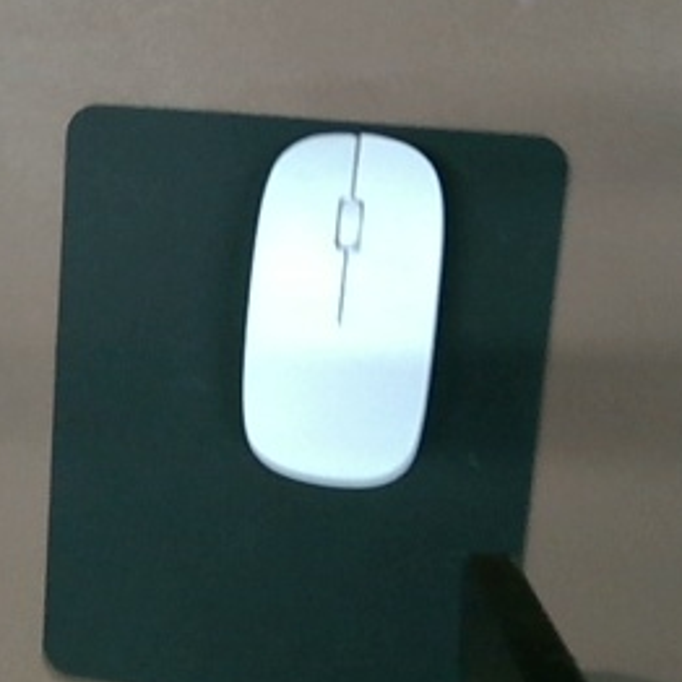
In the real world, the longest dimension of the mouse at (350, 240) is about 0.114 meters.
The physical width of the mouse at (350, 240) comes out to 0.059 meters.
From where the picture was taken, the mouse at (350, 240) is about 0.311 meters away.
